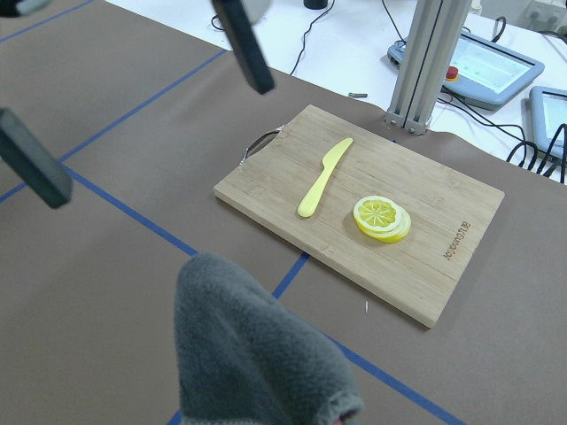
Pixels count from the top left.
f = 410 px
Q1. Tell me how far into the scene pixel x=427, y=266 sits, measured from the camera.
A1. From the viewpoint of this photo, pixel x=427, y=266 is 49.0cm away.

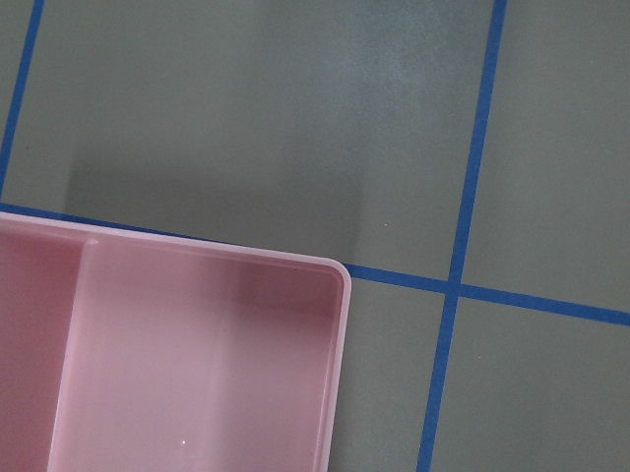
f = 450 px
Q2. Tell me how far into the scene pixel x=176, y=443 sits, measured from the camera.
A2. From the viewpoint of this photo, pixel x=176, y=443 is 37.3cm away.

